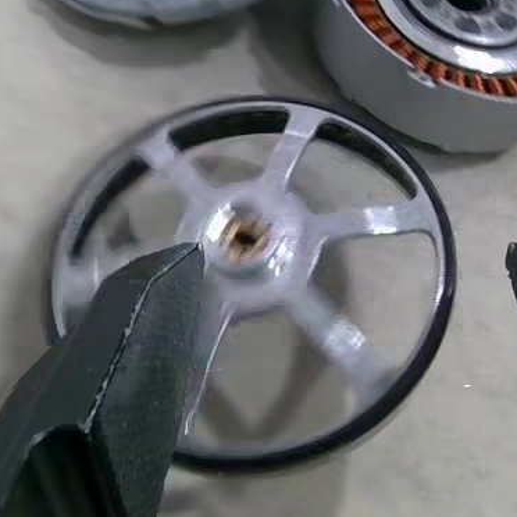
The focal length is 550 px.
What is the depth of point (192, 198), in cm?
14.1
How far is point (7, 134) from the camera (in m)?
0.143
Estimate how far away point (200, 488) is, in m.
0.113
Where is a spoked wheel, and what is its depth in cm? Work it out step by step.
Location: (259, 234)
Endpoints: (125, 143), (395, 407)
Span in the image = sqrt((395 - 125)^2 + (407 - 143)^2) = 378 px
Actual span ≈ 9.7 cm
Depth = focal length * actual span / span in the image = 550 * 9.7 / 378 = 14.1 cm
